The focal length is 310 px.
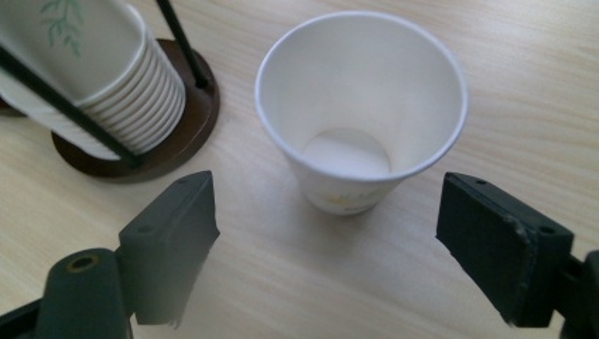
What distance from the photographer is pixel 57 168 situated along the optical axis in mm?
193

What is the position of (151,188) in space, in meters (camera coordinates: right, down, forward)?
(-0.088, 0.012, 0.184)

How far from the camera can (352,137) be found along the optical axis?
0.189 meters

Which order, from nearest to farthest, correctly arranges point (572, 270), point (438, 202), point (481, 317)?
point (572, 270), point (481, 317), point (438, 202)

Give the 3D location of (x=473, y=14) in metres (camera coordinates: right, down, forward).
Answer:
(0.127, -0.112, 0.221)

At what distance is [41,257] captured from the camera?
0.565 feet

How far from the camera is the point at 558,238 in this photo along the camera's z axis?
63 millimetres

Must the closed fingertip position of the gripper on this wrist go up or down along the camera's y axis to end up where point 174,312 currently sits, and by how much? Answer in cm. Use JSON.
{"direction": "down", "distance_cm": 2.6}

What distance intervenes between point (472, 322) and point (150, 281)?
150 millimetres

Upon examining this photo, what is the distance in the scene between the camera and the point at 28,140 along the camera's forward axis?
0.665 feet

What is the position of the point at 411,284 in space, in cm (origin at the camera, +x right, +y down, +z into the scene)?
(5.7, 5.9, 15.5)

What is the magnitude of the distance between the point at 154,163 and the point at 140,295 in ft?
0.410

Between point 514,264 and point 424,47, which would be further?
point 424,47

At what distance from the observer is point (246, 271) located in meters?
0.163

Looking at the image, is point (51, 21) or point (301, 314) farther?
point (301, 314)

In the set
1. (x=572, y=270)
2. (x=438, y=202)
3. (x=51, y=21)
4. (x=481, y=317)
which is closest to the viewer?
(x=572, y=270)

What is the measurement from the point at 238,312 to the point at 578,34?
28.1 centimetres

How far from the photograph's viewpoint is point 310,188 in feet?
0.463

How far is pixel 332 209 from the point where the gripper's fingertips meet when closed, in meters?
0.051

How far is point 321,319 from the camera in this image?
0.151 metres

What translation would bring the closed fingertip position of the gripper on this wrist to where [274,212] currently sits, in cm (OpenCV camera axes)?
(-2.2, 1.8, 6.2)

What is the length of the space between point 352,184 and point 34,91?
12.3cm

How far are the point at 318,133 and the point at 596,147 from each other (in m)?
0.161

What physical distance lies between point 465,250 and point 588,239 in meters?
0.127

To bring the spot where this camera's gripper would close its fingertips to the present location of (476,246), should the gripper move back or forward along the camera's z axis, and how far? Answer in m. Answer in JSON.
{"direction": "back", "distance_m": 0.032}

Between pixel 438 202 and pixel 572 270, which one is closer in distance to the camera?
pixel 572 270

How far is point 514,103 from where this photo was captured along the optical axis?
19.1 centimetres
